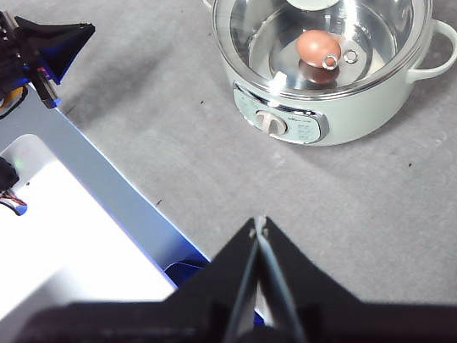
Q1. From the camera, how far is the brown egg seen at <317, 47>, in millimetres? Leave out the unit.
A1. 460

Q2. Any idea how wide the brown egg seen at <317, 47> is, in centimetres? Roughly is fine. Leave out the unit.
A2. 6

